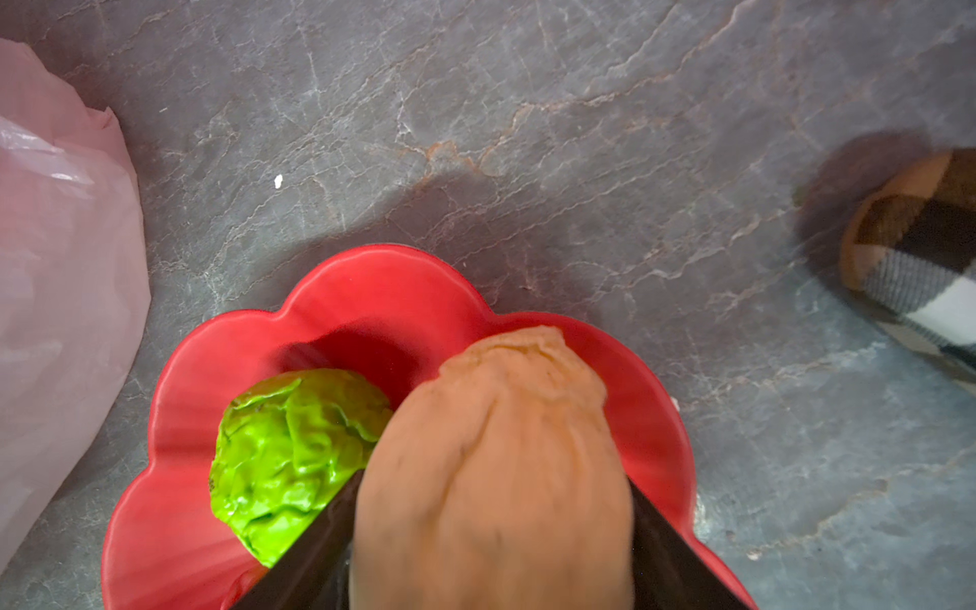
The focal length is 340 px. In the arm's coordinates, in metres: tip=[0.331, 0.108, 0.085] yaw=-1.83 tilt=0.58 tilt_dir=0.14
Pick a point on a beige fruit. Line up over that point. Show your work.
Beige fruit: pixel (496, 449)
Spot straight below the gripper: (478, 492)
Offset right in the image ≈ 0.009 m
Offset up in the image ≈ 0.019 m
Image right, in the arm's axes = (cos(yaw), sin(yaw)) = (cos(-1.83), sin(-1.83)) = (-0.256, -0.967)
Image up, in the arm's axes = (-sin(yaw), cos(yaw)) = (0.967, -0.256)
Move = offset right × image right + offset up × image up = 0.009 × (-0.256, -0.967) + 0.019 × (0.967, -0.256) = (0.016, -0.014) m
Goal = tip + move = (0.331, 0.108) + (0.016, -0.014) = (0.347, 0.094) m
Length of the move = √(0.016² + (-0.014)²) = 0.021 m
Lined up to begin with (within 0.02 m)? 0.021 ≥ 0.02, so no
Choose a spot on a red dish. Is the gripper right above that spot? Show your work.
Red dish: pixel (370, 295)
Spot straight below the gripper: (478, 492)
Offset right in the image ≈ -0.054 m
Offset up in the image ≈ 0.054 m
Image right, in the arm's axes = (cos(yaw), sin(yaw)) = (cos(-1.83), sin(-1.83)) = (-0.256, -0.967)
Image up, in the arm's axes = (-sin(yaw), cos(yaw)) = (0.967, -0.256)
Move = offset right × image right + offset up × image up = -0.054 × (-0.256, -0.967) + 0.054 × (0.967, -0.256) = (0.066, 0.038) m
Goal = tip + move = (0.331, 0.108) + (0.066, 0.038) = (0.397, 0.146) m
Length of the move = √(0.066² + 0.038²) = 0.076 m
Lined up (within 0.02 m)? 0.076 ≥ 0.02, so no
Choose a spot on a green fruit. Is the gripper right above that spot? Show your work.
Green fruit: pixel (285, 454)
Spot straight below the gripper: (478, 492)
Offset right in the image ≈ -0.069 m
Offset up in the image ≈ 0.002 m
Image right, in the arm's axes = (cos(yaw), sin(yaw)) = (cos(-1.83), sin(-1.83)) = (-0.256, -0.967)
Image up, in the arm's axes = (-sin(yaw), cos(yaw)) = (0.967, -0.256)
Move = offset right × image right + offset up × image up = -0.069 × (-0.256, -0.967) + 0.002 × (0.967, -0.256) = (0.020, 0.066) m
Goal = tip + move = (0.331, 0.108) + (0.020, 0.066) = (0.351, 0.174) m
Length of the move = √(0.020² + 0.066²) = 0.069 m
Lined up (within 0.02 m)? 0.069 ≥ 0.02, so no
